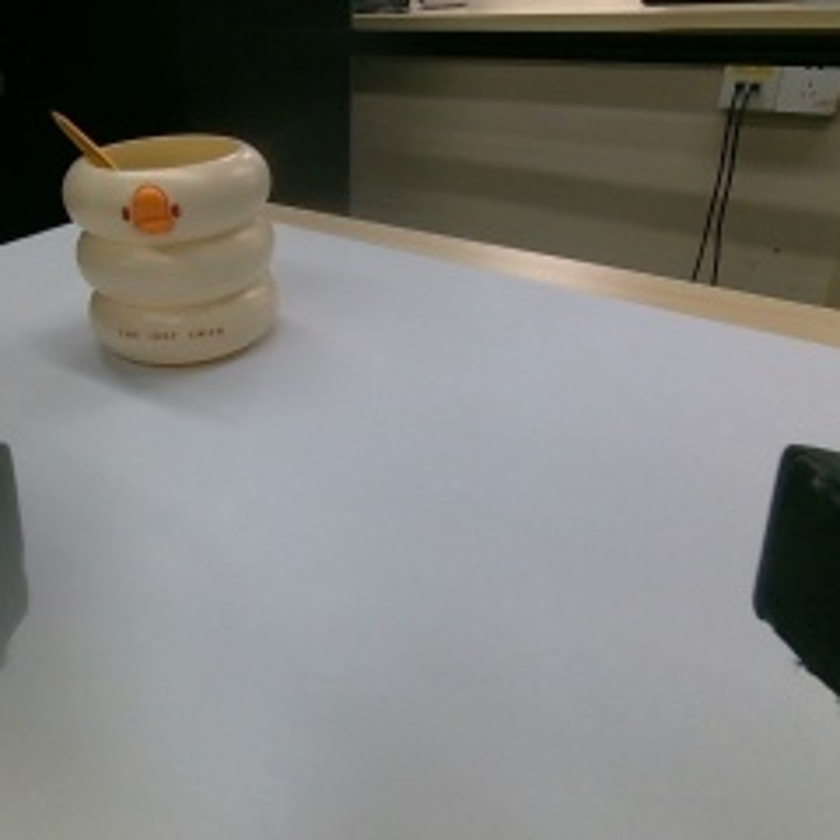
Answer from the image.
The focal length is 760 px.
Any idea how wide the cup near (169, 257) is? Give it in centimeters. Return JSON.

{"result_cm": 9.6}

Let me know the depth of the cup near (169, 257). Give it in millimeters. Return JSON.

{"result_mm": 355}

